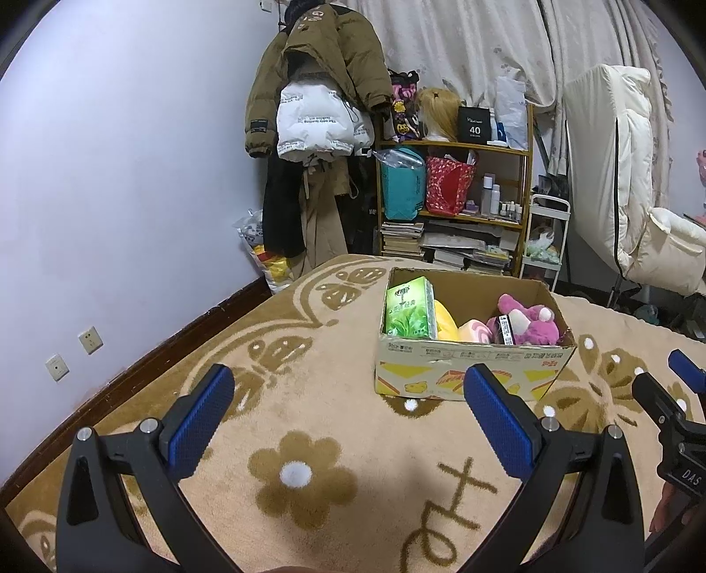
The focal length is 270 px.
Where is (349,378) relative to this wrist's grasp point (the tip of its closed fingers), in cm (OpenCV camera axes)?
(0.0, 9.2, 23.5)

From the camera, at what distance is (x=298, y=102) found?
0.81 meters

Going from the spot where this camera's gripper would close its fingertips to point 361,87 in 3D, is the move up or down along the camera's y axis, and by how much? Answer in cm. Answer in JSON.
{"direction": "up", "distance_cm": 78.7}

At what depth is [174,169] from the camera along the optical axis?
2.900ft

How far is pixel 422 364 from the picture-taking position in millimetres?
287

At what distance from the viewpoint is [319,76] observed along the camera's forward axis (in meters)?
0.78

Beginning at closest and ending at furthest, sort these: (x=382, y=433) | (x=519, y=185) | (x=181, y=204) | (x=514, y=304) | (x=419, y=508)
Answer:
(x=419, y=508) < (x=382, y=433) < (x=514, y=304) < (x=181, y=204) < (x=519, y=185)

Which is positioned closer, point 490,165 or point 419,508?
point 419,508

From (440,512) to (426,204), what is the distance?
1176mm

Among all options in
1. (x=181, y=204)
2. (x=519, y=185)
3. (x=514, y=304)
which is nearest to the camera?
(x=514, y=304)

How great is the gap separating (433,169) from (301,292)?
2.788ft

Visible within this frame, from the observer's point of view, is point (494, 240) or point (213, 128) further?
point (494, 240)

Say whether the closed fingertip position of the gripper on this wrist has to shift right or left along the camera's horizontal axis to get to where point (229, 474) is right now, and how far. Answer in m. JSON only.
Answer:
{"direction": "left", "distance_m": 0.136}

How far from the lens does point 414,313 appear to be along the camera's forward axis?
0.28m

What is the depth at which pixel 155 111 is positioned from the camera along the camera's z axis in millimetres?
706

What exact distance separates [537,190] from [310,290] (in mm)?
1239

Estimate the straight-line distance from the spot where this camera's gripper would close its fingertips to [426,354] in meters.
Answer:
0.17

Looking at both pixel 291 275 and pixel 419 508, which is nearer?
pixel 419 508

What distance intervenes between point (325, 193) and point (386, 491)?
1.18 metres

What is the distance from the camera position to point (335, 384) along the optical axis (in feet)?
1.18

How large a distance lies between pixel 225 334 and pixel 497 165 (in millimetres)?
1343

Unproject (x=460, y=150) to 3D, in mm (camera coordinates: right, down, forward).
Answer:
(480, -591, 996)

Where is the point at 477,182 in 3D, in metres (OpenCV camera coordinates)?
(0.624, -0.511, 1.150)

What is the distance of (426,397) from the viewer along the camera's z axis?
322 millimetres

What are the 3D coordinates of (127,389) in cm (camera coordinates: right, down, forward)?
(-95.2, 44.0, 81.7)

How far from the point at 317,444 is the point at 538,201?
119.6cm

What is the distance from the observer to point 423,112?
1.01m
